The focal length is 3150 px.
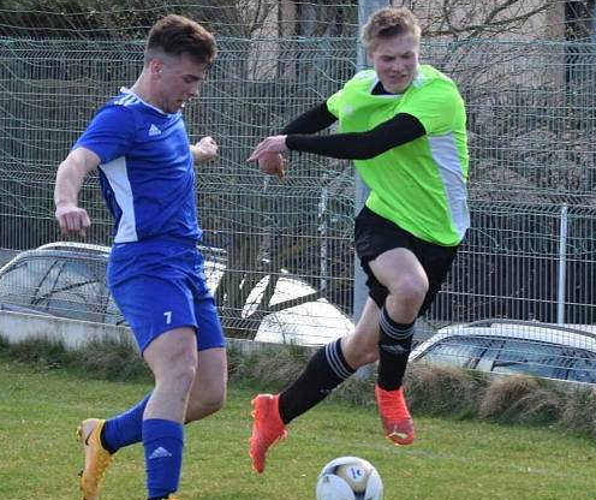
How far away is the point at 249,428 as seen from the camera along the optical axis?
18.2m

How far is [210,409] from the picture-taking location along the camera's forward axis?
13.5 metres

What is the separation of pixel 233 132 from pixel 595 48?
394 centimetres

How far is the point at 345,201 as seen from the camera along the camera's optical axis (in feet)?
69.4

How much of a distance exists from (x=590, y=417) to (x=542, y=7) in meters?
5.54

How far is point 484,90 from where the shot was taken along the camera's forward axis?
19.7 metres

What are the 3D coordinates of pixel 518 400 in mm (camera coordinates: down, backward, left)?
(907, -18969, -1327)

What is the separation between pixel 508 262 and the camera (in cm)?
1968

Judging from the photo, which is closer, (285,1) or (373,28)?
(373,28)

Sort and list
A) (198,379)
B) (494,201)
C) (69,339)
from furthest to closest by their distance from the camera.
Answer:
1. (69,339)
2. (494,201)
3. (198,379)

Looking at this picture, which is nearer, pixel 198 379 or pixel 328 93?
pixel 198 379

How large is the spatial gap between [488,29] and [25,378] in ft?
15.0

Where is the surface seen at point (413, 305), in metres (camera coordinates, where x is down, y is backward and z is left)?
(0.25, -14.09, -0.52)

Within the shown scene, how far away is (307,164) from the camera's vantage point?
21.5 meters

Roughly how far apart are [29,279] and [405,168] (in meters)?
10.6

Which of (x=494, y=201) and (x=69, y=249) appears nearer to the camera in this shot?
(x=494, y=201)

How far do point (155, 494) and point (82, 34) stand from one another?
15415 millimetres

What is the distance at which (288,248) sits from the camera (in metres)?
21.7

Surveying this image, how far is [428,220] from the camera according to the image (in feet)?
47.0

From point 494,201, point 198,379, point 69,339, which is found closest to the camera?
point 198,379

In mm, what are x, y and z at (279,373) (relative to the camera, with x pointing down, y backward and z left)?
(821, -20998, 124)

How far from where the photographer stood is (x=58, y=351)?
23.4 m

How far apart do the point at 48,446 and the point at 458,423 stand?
3.20m
